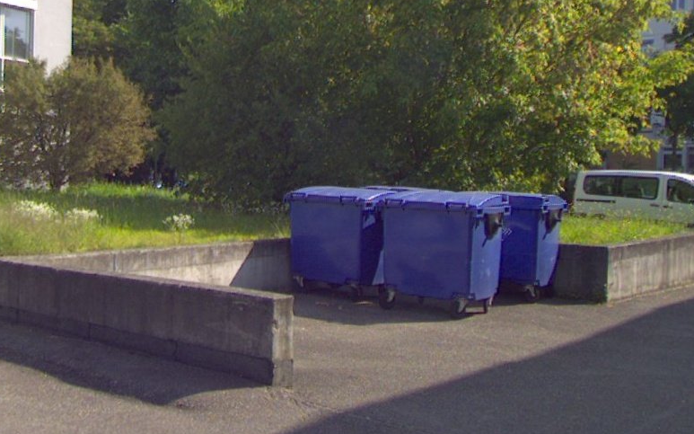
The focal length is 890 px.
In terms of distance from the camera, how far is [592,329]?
9986 mm

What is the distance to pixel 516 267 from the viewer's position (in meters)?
11.9

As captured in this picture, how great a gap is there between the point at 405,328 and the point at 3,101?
14.1 meters

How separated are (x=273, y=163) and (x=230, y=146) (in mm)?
840

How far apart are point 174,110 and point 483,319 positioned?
27.6 feet

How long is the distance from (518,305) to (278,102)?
637 centimetres

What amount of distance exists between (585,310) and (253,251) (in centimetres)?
389

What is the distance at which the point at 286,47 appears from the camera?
1530 centimetres

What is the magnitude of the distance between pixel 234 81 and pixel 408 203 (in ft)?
22.8

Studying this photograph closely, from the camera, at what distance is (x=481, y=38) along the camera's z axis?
15798 mm

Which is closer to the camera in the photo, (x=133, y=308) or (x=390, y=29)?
(x=133, y=308)

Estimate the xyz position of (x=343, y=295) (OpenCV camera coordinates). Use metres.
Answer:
(-0.08, 0.92, 11.24)

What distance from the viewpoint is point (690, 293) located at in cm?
1353

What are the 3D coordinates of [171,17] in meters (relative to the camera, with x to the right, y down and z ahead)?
(-6.56, -7.25, 32.87)

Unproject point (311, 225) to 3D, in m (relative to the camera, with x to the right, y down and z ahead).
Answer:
(-0.47, 0.11, 11.31)

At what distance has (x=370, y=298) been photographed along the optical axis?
1118cm

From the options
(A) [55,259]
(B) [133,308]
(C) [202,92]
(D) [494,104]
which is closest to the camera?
(B) [133,308]

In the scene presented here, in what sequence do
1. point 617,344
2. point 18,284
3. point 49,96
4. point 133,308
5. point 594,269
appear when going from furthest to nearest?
point 49,96 → point 594,269 → point 617,344 → point 18,284 → point 133,308

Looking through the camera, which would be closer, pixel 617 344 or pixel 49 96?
pixel 617 344

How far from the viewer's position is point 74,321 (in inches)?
275

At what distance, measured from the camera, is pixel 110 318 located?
679 cm

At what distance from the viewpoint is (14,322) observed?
7261 mm

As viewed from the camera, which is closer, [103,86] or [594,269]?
[594,269]
